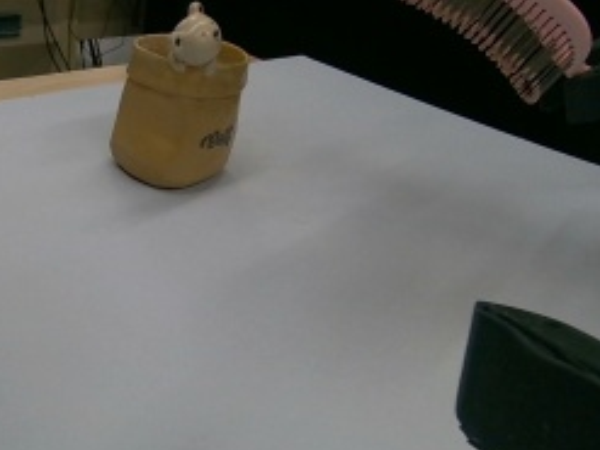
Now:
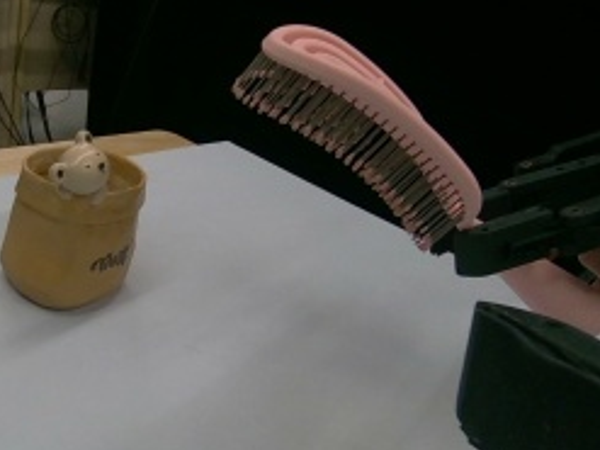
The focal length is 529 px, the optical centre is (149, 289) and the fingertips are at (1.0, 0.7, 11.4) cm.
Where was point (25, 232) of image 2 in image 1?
[137, 112]
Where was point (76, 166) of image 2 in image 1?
[192, 34]
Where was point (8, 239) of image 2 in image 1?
[119, 124]
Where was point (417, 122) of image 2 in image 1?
out of view
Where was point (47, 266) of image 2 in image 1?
[160, 143]
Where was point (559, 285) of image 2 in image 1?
out of view
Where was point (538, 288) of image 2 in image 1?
out of view
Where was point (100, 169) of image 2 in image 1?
[214, 37]
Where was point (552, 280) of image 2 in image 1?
out of view
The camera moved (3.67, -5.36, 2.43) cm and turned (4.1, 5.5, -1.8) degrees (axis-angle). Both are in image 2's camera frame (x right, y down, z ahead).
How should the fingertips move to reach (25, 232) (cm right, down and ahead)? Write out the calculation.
Match in image 1: (137, 112)
Lens distortion: small
With the camera's turn undone = (137, 112) rotated by (-4.1, -5.5, 1.8) degrees = (92, 151)
Parallax in y = 151 − 232 = -81 px
Pixels from centre = 151 − 289 = -138 px
Depth = (focal length × move down − pixels from centre × move ahead) / parallax = (529 × (-5.36) − (-138) × 2.43) / (-81) = (-2835.44 − (-335.34)) / (-81) = -2500.1 / (-81) = 30.9 cm
Right of the camera = (x − centre x) × depth / focal length = (25 − 149) × 30.9 / 529 = -7.2 cm
Down from the camera = (y − centre y) × depth / focal length = (232 − 289) × 30.9 / 529 = -3.3 cm
Offset = (right, down, depth) − fingertips = (-7.2, -3.3, 30.9) − (1.0, 0.7, 11.4) = (-8.2, -4.0, 19.5) cm
Between the fingers? no
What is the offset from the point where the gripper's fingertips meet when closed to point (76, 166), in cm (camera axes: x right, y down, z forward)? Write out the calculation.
Match in image 1: (192, 34)
Lens distortion: small
With the camera's turn undone = (192, 34) rotated by (-4.1, -5.5, 1.8) degrees = (148, 81)
Parallax in y = 81 − 166 = -85 px
Pixels from centre = 81 − 289 = -208 px
Depth = (focal length × move down − pixels from centre × move ahead) / parallax = (529 × (-5.36) − (-208) × 2.43) / (-85) = (-2835.44 − (-505.44)) / (-85) = -2330 / (-85) = 27.4 cm
Right of the camera = (x − centre x) × depth / focal length = (76 − 149) × 27.4 / 529 = -3.8 cm
Down from the camera = (y − centre y) × depth / focal length = (166 − 289) × 27.4 / 529 = -6.4 cm
Offset = (right, down, depth) − fingertips = (-3.8, -6.4, 27.4) − (1.0, 0.7, 11.4) = (-4.8, -7.1, 16.0) cm
Between the fingers? no
